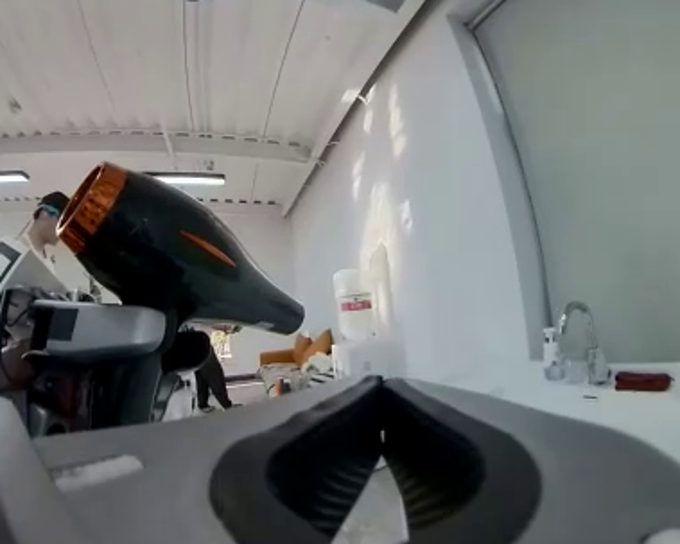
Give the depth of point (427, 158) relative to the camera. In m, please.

1.365 m

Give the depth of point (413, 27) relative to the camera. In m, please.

1.362 m

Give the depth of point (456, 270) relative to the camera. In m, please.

1.213 m

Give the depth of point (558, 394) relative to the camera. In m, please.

0.657 m

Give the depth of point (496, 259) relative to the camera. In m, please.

0.996 m

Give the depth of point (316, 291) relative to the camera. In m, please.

3.362 m

